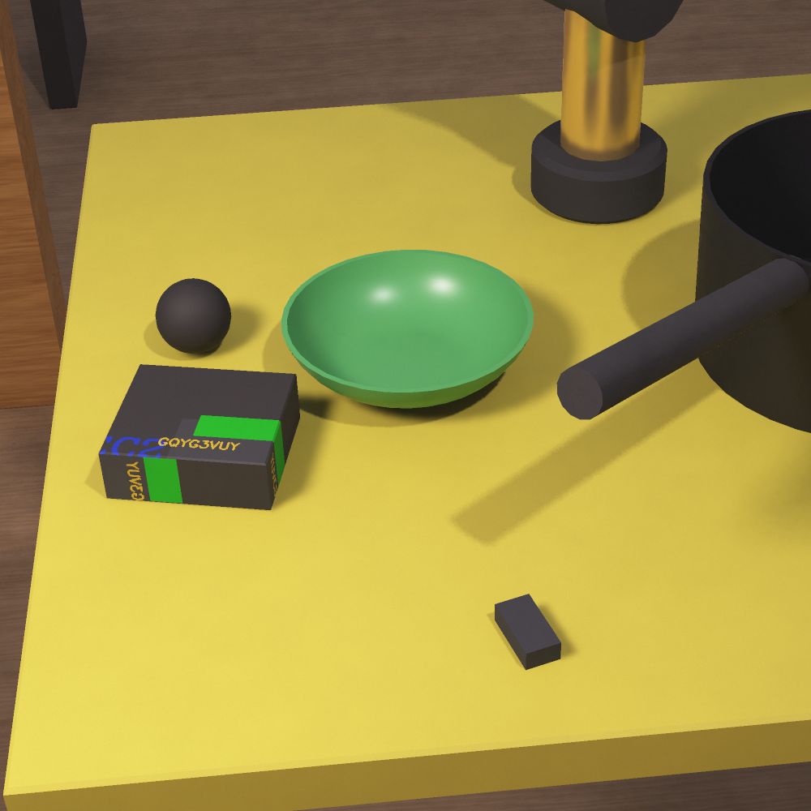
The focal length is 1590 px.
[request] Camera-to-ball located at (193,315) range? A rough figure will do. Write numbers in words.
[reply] Eighty-two centimetres.
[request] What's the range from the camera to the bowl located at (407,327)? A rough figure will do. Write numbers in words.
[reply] Eighty-six centimetres.
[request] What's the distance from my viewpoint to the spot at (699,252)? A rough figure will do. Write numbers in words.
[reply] Eighty-one centimetres.
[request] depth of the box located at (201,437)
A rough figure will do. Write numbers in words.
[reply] Seventy-five centimetres.
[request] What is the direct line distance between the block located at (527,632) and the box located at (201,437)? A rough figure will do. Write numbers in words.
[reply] Nineteen centimetres.
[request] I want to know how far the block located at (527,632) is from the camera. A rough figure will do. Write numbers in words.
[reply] Sixty-seven centimetres.
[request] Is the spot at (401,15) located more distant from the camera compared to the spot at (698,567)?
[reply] Yes.
